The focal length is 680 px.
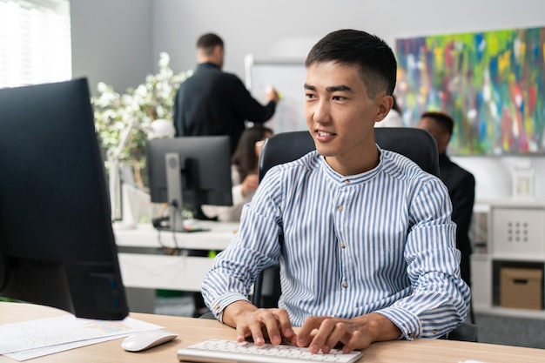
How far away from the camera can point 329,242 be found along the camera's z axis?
151 centimetres

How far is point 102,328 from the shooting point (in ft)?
4.13

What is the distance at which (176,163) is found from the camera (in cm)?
309

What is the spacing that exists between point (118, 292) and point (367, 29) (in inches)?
174

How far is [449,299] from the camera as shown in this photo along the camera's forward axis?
4.33ft

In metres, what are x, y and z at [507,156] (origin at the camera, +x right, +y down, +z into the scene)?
(1.65, -0.18, 4.77)

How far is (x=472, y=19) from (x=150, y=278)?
310 cm

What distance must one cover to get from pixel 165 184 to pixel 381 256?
190 centimetres

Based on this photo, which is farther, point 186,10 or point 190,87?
point 186,10

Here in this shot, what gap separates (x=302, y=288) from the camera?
60.2 inches

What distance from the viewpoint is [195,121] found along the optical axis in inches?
170

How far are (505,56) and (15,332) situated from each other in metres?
4.22

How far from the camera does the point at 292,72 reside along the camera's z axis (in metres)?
5.27

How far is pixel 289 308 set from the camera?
5.12 feet

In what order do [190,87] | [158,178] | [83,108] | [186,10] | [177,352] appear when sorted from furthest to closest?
[186,10] > [190,87] > [158,178] > [177,352] > [83,108]

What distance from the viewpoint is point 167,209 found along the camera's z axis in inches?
135

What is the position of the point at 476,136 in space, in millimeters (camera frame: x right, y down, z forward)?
(1449, -321, 4824)

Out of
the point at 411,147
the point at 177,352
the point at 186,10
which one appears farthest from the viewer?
the point at 186,10

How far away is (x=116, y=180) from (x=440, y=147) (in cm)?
160

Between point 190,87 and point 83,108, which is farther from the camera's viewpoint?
point 190,87

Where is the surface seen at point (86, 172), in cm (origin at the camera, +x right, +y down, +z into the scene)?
(-26, -1, 93)

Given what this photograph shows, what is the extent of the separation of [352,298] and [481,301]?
3.19 metres

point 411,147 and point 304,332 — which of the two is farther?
point 411,147
